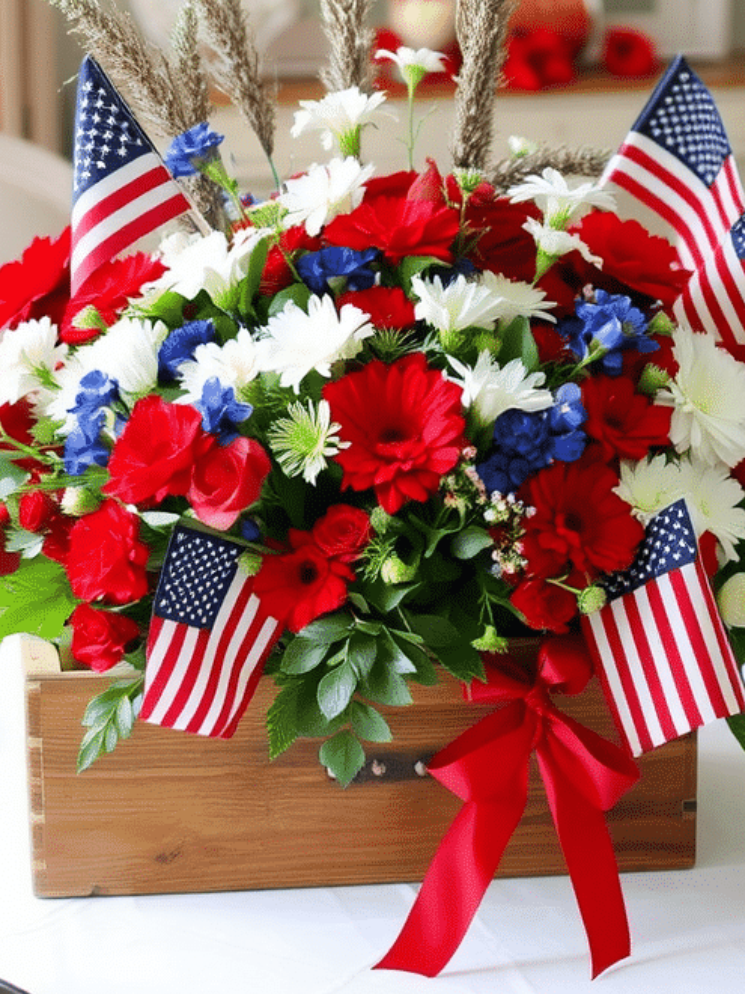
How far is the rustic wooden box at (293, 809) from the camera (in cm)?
118.4
